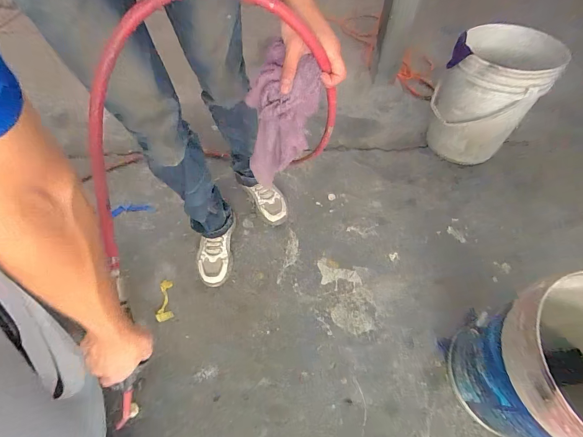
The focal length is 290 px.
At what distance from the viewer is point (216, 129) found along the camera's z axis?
3.855 feet

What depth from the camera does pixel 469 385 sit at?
2.073ft

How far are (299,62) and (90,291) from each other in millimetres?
362

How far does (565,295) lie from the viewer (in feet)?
2.017

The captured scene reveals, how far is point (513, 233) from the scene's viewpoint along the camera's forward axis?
3.344 ft

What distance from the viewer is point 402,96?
1.314 metres

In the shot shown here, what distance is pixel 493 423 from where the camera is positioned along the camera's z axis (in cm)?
59.7

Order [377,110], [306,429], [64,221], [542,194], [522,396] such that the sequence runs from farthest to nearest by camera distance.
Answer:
1. [377,110]
2. [542,194]
3. [306,429]
4. [522,396]
5. [64,221]

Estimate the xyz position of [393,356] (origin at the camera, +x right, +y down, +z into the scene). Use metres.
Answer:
(0.272, 0.372, 0.766)

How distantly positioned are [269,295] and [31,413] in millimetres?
538

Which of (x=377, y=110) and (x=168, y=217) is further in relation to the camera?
(x=377, y=110)

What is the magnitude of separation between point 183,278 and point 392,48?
1126mm

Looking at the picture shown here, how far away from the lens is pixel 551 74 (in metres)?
0.811

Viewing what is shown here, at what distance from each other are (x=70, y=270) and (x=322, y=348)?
0.658 m

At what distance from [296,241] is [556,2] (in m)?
1.241

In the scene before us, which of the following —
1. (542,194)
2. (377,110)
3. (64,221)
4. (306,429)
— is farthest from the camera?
(377,110)

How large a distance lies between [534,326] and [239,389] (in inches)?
25.33

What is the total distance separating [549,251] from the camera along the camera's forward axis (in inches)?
33.22

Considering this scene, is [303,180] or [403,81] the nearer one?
[303,180]

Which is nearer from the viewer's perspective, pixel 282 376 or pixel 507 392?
pixel 507 392

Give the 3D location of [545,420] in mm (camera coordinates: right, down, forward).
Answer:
(389, 311, 434)

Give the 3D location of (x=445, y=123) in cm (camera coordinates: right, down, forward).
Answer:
(55.4, -34.0, 104.4)

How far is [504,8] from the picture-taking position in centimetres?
117.6
